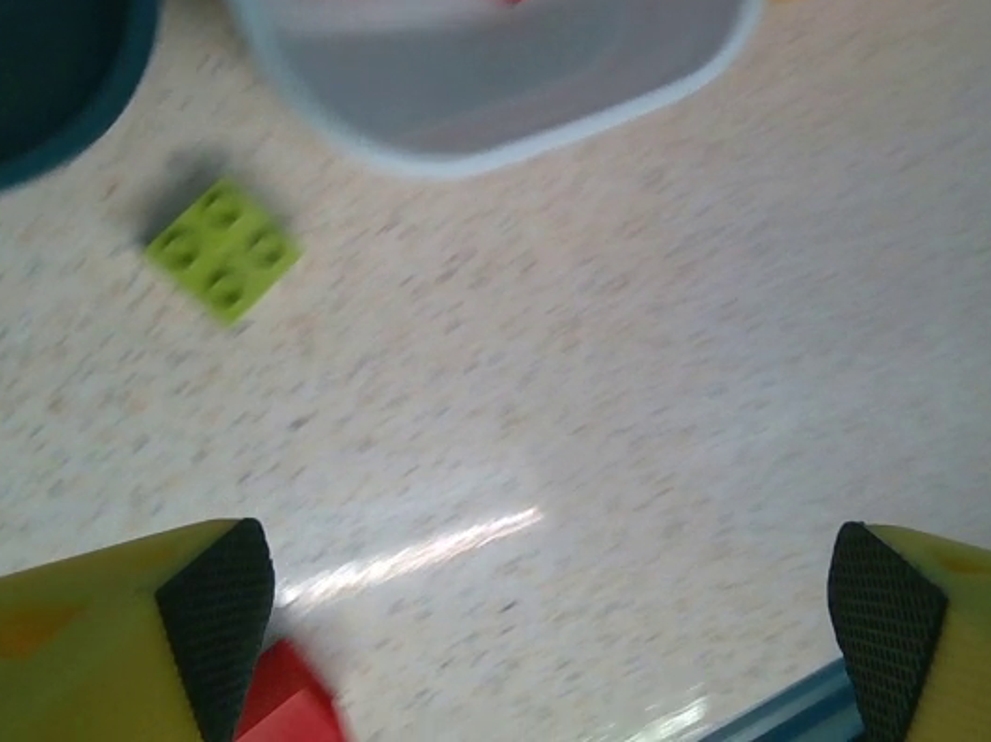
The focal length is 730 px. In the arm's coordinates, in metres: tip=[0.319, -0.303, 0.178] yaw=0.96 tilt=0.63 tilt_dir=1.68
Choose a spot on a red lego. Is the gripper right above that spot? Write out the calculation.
Red lego: pixel (288, 711)
Spot straight below the gripper: (311, 366)
Offset right in the image ≈ -0.015 m
Offset up in the image ≈ -0.099 m
Image right, in the arm's axes = (cos(yaw), sin(yaw)) = (cos(0.96), sin(0.96)) = (0.574, 0.819)
Image up, in the arm's axes = (-sin(yaw), cos(yaw)) = (-0.819, 0.574)
Move = offset right * image right + offset up * image up = -0.015 * (0.574, 0.819) + (-0.099) * (-0.819, 0.574) = (0.072, -0.069) m
Goal = tip + move = (0.319, -0.303) + (0.072, -0.069) = (0.391, -0.372) m
Length of the move = sqrt(0.072^2 + (-0.069)^2) = 0.100 m
Lined up (within 0.02 m)? 0.100 >= 0.02, so no
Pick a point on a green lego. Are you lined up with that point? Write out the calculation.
Green lego: pixel (225, 245)
Spot straight below the gripper: (311, 366)
Offset right in the image ≈ -0.027 m
Offset up in the image ≈ 0.040 m
Image right, in the arm's axes = (cos(yaw), sin(yaw)) = (cos(0.96), sin(0.96)) = (0.574, 0.819)
Image up, in the arm's axes = (-sin(yaw), cos(yaw)) = (-0.819, 0.574)
Move = offset right * image right + offset up * image up = -0.027 * (0.574, 0.819) + 0.040 * (-0.819, 0.574) = (-0.048, 0.001) m
Goal = tip + move = (0.319, -0.303) + (-0.048, 0.001) = (0.271, -0.302) m
Length of the move = sqrt((-0.048)^2 + 0.001^2) = 0.048 m
Lined up (within 0.02 m)? 0.048 >= 0.02, so no
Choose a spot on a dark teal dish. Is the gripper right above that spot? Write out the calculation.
Dark teal dish: pixel (17, 14)
Spot straight below the gripper: (311, 366)
Offset right in the image ≈ -0.075 m
Offset up in the image ≈ 0.102 m
Image right, in the arm's axes = (cos(yaw), sin(yaw)) = (cos(0.96), sin(0.96)) = (0.574, 0.819)
Image up, in the arm's axes = (-sin(yaw), cos(yaw)) = (-0.819, 0.574)
Move = offset right * image right + offset up * image up = -0.075 * (0.574, 0.819) + 0.102 * (-0.819, 0.574) = (-0.127, -0.003) m
Goal = tip + move = (0.319, -0.303) + (-0.127, -0.003) = (0.192, -0.306) m
Length of the move = sqrt((-0.127)^2 + (-0.003)^2) = 0.127 m
Lined up (within 0.02 m)? 0.127 >= 0.02, so no
